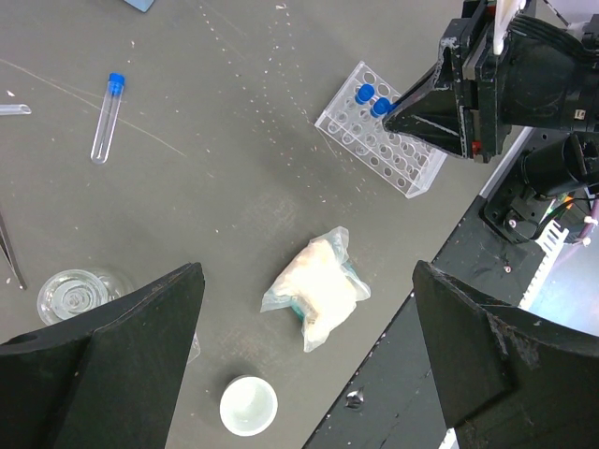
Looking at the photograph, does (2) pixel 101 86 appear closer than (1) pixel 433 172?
Yes

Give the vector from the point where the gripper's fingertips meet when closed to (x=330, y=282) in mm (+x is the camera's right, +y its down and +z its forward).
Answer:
(23, 33, 183)

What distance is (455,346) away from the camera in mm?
106

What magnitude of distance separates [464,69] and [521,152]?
30.6 cm

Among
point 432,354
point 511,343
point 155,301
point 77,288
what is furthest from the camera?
point 77,288

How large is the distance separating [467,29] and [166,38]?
28.4 cm

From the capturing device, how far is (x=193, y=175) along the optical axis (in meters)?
0.34

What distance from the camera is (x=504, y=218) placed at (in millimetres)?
427

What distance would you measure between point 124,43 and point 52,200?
16.3cm

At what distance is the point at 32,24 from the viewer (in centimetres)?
32.5

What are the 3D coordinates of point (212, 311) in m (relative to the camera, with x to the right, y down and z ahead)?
(-0.083, 0.079, 0.331)

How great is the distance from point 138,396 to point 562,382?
94mm

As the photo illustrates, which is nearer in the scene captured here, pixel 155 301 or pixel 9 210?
pixel 155 301

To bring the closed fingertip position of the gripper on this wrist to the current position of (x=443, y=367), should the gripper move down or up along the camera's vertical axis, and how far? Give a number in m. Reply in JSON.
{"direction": "down", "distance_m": 0.026}

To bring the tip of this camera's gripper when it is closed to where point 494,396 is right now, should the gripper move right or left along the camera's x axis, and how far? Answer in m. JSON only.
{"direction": "right", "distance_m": 0.043}

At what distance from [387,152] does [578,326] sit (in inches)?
12.58

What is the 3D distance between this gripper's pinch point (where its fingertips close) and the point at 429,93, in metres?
0.18

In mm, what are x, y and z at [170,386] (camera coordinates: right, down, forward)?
(-43, 51, 116)

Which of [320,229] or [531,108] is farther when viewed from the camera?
[320,229]

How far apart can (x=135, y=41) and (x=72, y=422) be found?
371 millimetres

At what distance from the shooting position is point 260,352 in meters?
0.34

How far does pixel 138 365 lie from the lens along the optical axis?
95 mm

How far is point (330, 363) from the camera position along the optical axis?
1.161ft

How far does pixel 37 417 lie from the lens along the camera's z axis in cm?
6.3

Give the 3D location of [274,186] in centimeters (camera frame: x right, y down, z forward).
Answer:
(-3.0, -3.8, 36.5)

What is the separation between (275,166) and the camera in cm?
36.9

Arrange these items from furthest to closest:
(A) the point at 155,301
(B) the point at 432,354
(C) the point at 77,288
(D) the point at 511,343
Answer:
(C) the point at 77,288, (B) the point at 432,354, (A) the point at 155,301, (D) the point at 511,343
